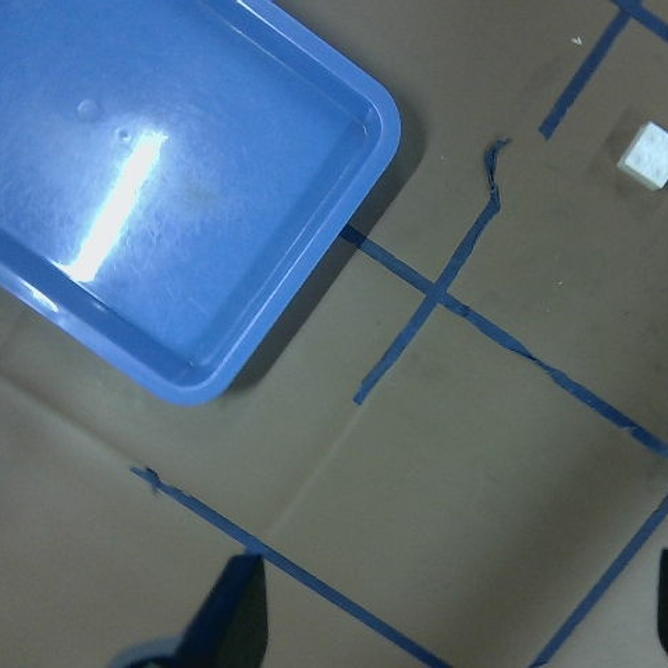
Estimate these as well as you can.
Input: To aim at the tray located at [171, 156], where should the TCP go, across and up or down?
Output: 18.5 cm to the left; 15.7 cm up
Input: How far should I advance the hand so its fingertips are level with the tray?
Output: about 31.9 cm
